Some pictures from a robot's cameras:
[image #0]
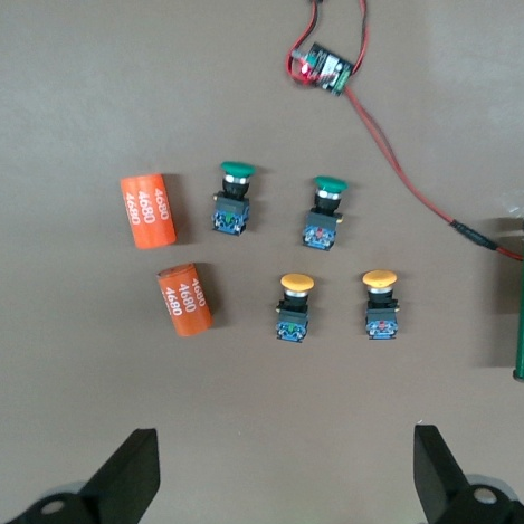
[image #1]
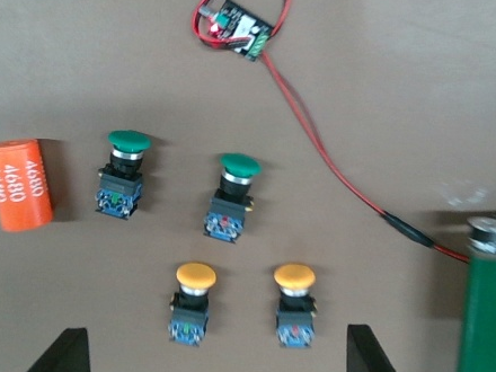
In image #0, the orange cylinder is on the left.
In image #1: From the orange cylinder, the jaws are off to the right as seen in the photo.
